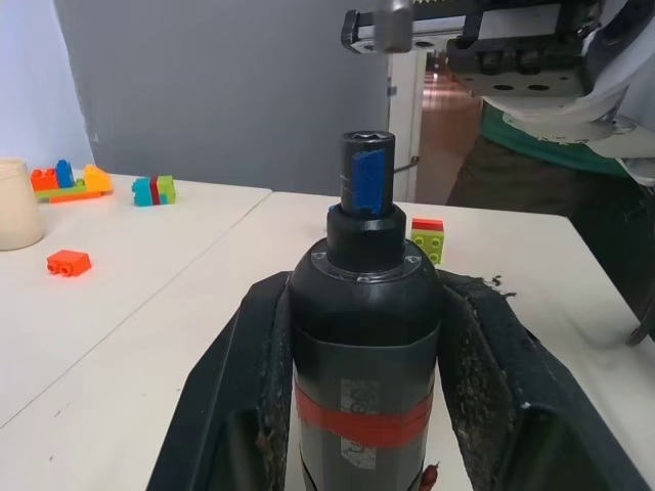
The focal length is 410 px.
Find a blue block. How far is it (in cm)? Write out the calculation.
Location: (62, 169)
Edges: (60, 159), (67, 187)
Size in the image = √((67 - 60)² + (187 - 159)²) = 29 px
True size ≈ 3.9 cm
Depth = focal length × true size / size in the image = 410 × 3.9 / 29 = 55.1 cm
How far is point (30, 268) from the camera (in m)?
0.395
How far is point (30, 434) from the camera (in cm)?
22.6
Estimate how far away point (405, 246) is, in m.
0.089
